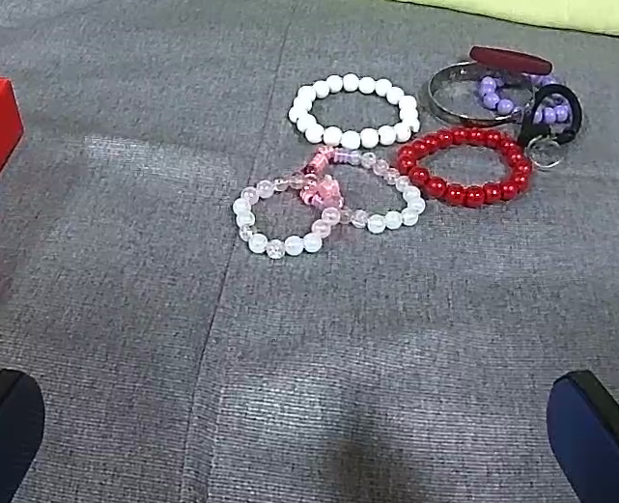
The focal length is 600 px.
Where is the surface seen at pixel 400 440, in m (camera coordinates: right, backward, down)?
(0.029, -0.184, 0.061)

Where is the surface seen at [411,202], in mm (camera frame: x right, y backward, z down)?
(45, -257, -21)

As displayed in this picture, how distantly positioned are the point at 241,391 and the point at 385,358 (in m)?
0.05

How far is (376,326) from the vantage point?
0.692ft

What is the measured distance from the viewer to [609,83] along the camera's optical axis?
357 mm

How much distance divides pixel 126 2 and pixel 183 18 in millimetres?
51

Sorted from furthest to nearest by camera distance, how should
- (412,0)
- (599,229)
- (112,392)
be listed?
1. (412,0)
2. (599,229)
3. (112,392)

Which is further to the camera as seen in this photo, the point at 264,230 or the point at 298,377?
the point at 264,230

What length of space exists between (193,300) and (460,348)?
0.324ft

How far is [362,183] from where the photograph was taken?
0.27m

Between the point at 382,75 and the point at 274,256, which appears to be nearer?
the point at 274,256

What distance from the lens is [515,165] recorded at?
0.28 metres

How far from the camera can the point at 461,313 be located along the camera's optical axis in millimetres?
220

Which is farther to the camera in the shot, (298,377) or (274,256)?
(274,256)

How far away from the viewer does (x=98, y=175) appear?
0.26 metres

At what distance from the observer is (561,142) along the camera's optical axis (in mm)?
300

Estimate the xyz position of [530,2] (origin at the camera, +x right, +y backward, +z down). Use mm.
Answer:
(173, -406, -189)

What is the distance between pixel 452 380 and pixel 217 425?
81mm

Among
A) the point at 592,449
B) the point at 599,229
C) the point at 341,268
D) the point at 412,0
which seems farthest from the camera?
the point at 412,0

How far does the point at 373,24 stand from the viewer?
0.38 meters

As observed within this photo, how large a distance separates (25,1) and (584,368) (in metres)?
0.41

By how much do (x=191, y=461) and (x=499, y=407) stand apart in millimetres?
103

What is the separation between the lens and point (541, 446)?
183 mm
